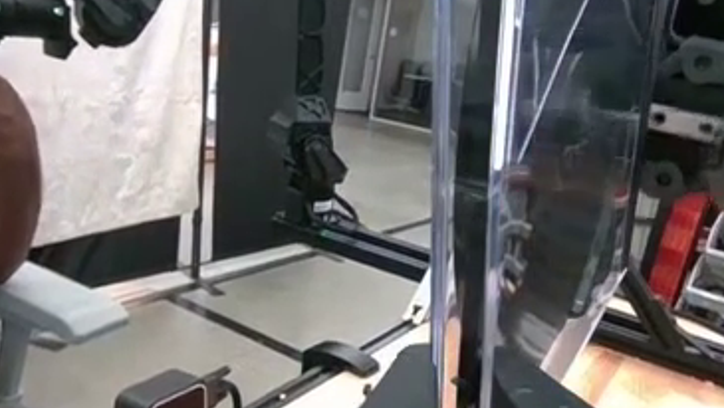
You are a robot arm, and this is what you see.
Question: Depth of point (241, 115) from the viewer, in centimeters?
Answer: 261.4 cm

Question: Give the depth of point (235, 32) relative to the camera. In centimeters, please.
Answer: 249.1 cm

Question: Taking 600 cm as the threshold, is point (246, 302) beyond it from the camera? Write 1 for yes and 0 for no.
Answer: 0

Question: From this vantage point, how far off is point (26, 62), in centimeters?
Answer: 199.5 cm

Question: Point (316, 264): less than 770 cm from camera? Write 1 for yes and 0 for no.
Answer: 1

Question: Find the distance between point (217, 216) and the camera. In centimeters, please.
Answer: 269.9 cm

